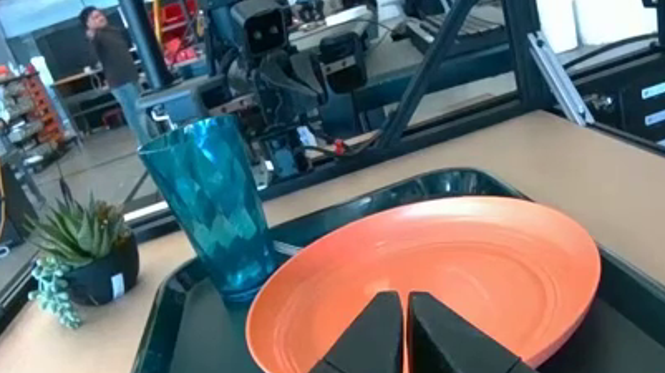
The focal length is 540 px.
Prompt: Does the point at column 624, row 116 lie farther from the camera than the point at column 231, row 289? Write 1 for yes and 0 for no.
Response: 1

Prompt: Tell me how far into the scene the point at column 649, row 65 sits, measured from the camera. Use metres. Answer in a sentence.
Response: The camera sees the point at column 649, row 65 at a depth of 0.829 m.

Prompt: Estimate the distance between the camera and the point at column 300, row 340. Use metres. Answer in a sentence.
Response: The camera's distance to the point at column 300, row 340 comes out to 0.410 m.

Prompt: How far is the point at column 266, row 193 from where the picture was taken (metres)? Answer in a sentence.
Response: The point at column 266, row 193 sits 0.780 m from the camera.

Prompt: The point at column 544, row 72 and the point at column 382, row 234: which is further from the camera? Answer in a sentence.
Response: Of the point at column 544, row 72 and the point at column 382, row 234, the one sitting further away is the point at column 544, row 72.

